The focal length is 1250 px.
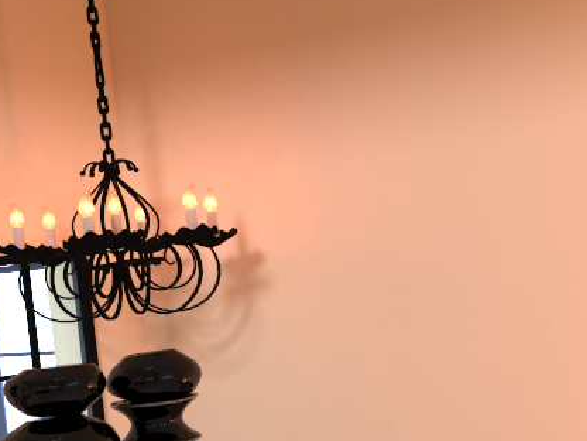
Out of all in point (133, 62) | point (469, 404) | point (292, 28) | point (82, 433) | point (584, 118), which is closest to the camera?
point (82, 433)

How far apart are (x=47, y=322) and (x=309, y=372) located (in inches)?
28.4

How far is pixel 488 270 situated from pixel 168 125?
1078 millimetres

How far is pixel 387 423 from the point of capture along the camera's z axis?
3.19m

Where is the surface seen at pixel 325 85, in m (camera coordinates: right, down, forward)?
(0.08, -0.35, 3.27)

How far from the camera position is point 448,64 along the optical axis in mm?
3063

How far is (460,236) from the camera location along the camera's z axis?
3049 millimetres

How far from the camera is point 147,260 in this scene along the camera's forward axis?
303 cm

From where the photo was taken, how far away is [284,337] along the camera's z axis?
11.0 ft

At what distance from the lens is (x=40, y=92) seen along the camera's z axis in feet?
11.3

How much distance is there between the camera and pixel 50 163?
3.45 metres

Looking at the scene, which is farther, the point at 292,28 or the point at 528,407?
the point at 292,28

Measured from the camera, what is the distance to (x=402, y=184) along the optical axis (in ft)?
10.3

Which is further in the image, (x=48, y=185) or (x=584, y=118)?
(x=48, y=185)

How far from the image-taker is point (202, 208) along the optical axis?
3514 mm

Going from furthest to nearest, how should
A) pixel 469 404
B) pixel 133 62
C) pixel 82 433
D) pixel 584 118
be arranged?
pixel 133 62
pixel 469 404
pixel 584 118
pixel 82 433

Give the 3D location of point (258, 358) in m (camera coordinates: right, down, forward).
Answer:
(-0.10, 0.38, 3.42)

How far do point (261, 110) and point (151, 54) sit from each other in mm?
432

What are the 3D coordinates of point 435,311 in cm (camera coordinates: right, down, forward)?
(35, 23, 310)

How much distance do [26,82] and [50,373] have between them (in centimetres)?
207

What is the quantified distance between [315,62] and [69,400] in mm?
1944

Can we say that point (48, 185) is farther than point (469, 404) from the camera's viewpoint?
Yes

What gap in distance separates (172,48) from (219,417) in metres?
1.05
